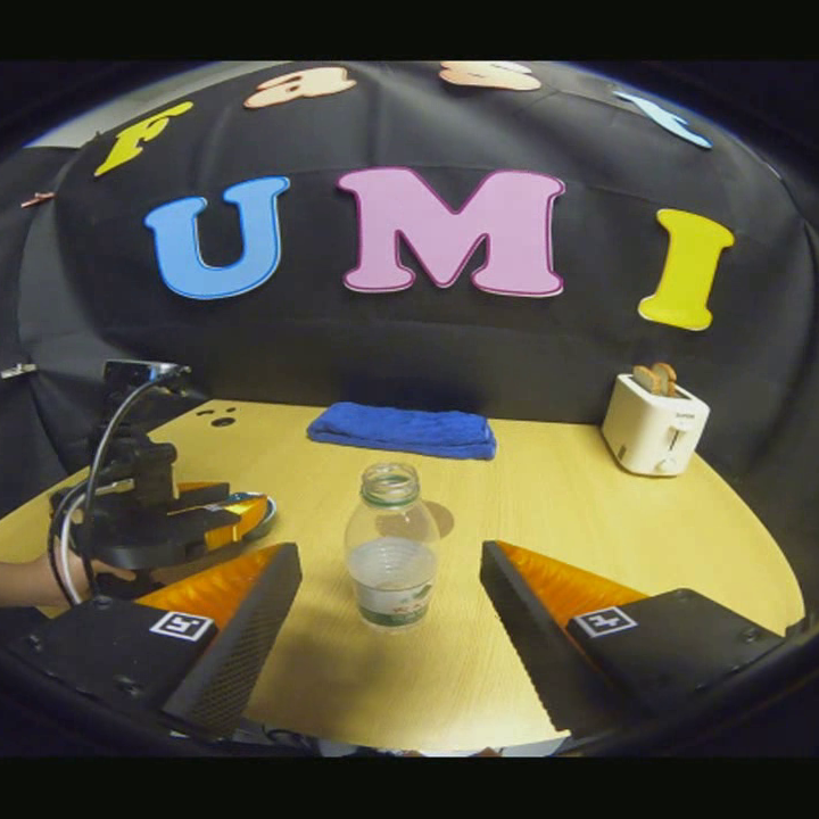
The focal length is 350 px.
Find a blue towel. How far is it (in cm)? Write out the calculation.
Position in the image: (378, 428)
Edges: (311, 423), (494, 438)
Apparent size = √((494 - 311)² + (438 - 423)²) = 184 px
Actual size ≈ 36.1 cm
Distance from the camera = focal length · actual size / apparent size = 350 · 36.1 / 184 = 68.7 cm
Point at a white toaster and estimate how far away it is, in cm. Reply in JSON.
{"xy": [651, 422], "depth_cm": 44.0}
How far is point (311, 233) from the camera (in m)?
0.483
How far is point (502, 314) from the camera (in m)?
0.543
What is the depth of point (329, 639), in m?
0.273
